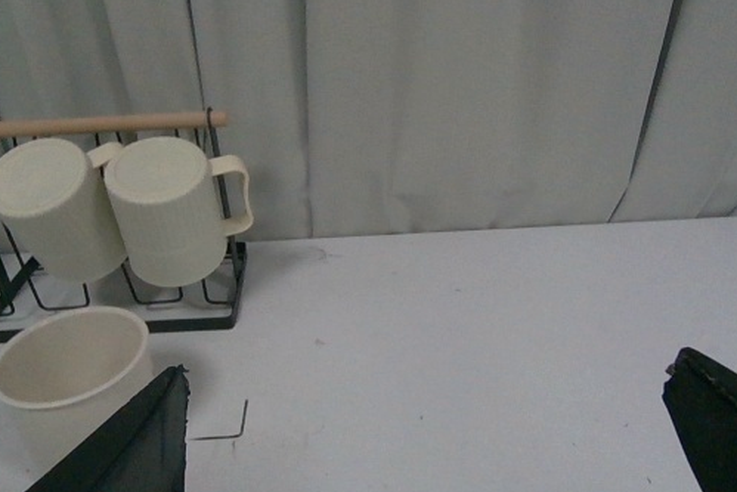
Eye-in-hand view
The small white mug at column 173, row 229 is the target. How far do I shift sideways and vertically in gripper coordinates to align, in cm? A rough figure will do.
15 cm left, 15 cm down
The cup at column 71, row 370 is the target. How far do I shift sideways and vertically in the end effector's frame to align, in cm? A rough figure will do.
21 cm left, 22 cm down
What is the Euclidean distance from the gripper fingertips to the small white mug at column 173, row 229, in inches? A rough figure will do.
about 15 in
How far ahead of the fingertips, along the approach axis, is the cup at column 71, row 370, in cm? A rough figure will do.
about 24 cm
